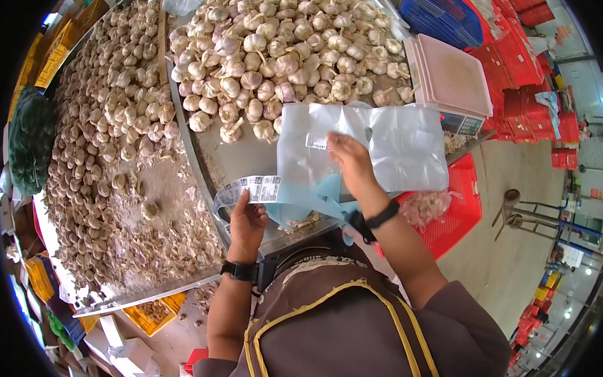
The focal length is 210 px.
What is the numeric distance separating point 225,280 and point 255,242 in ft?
0.328

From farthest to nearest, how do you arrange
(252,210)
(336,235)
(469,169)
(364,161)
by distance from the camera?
1. (469,169)
2. (336,235)
3. (252,210)
4. (364,161)

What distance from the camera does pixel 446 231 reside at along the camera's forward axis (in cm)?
99.1

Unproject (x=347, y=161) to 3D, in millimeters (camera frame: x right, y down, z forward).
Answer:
(83, -49, 367)

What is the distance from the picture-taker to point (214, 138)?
49.1 centimetres

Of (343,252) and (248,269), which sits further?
(343,252)

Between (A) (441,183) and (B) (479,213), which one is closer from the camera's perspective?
(A) (441,183)

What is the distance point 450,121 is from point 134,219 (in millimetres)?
1075

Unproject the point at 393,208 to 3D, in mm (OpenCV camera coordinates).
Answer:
(170, 38, 355)

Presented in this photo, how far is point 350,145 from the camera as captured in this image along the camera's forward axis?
385mm

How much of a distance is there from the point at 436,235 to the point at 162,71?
1.481m

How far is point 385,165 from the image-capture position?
1.702ft

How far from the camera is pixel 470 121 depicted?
51.6 cm

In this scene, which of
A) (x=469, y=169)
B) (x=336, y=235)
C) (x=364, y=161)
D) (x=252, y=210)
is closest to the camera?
(x=364, y=161)

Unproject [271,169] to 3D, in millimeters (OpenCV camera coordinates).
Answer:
(-79, -50, 538)

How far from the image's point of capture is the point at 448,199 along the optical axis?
3.315 feet

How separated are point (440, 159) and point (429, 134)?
78 millimetres

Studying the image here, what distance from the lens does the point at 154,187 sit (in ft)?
1.598

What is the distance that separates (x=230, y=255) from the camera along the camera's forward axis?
378mm

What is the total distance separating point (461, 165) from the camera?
88.1cm

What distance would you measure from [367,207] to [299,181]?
0.690 feet

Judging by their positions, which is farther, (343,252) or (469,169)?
(469,169)

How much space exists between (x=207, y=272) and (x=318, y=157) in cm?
45.9
